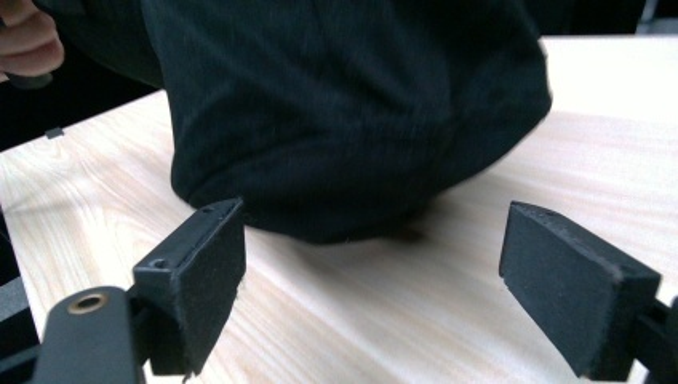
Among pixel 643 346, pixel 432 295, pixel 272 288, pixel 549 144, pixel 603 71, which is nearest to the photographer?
pixel 643 346

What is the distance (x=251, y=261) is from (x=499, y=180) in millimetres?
174

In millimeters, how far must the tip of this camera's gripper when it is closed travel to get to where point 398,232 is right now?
108

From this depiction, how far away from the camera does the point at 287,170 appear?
14.0 cm

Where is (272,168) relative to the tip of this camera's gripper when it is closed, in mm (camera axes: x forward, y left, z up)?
(29, 36, 16)

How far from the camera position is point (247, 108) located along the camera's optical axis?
0.443 feet

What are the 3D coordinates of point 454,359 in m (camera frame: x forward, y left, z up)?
(0.146, -0.049, -0.071)

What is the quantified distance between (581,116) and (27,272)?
17.72 inches

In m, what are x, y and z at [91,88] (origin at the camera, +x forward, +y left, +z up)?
(1.052, 0.751, 0.314)

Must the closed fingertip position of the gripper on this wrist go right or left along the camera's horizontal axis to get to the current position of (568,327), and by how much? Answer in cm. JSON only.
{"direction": "right", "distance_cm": 4.0}

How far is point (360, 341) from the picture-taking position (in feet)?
0.528

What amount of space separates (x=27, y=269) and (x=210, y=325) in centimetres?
28.1

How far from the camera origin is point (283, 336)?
0.171 meters

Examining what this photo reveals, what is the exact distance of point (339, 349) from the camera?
0.524ft

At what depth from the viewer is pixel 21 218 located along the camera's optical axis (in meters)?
0.338

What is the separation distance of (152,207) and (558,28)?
150.0cm

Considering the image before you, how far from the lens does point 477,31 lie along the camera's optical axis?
0.441ft

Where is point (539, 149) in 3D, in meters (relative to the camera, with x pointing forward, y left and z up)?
(0.257, -0.149, 0.031)

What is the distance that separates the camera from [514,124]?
0.504 feet

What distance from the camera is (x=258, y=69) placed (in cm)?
12.9

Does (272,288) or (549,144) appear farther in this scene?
(549,144)

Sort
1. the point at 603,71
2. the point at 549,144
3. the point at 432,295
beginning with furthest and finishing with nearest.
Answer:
1. the point at 603,71
2. the point at 549,144
3. the point at 432,295

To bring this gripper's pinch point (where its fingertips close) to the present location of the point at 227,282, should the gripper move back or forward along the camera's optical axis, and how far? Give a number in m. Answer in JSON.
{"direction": "back", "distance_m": 0.028}

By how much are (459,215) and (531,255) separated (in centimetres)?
13.4

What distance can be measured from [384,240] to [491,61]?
4.48 inches

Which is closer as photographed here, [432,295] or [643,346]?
[643,346]

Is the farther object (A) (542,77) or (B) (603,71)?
(B) (603,71)
